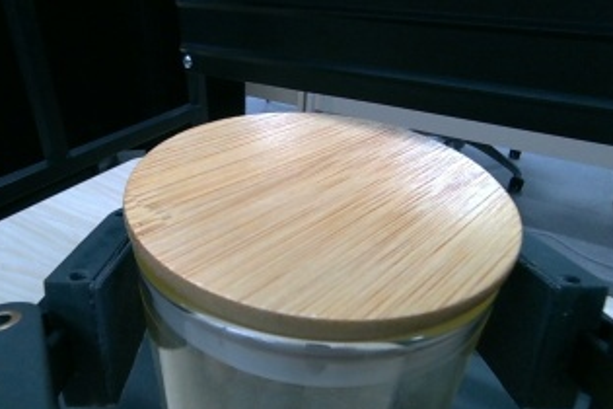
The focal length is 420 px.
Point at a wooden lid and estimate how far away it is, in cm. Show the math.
Position in the image: (325, 230)
Edge pixels: (126, 204), (518, 250)
Span in the image = √((518 − 126)² + (250 − 204)²) = 395 px
True span ≈ 6.7 cm
Distance = focal length × true span / span in the image = 420 × 6.7 / 395 = 7.1 cm
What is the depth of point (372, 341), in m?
0.057
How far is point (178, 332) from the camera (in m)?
0.066
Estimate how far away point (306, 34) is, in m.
0.249
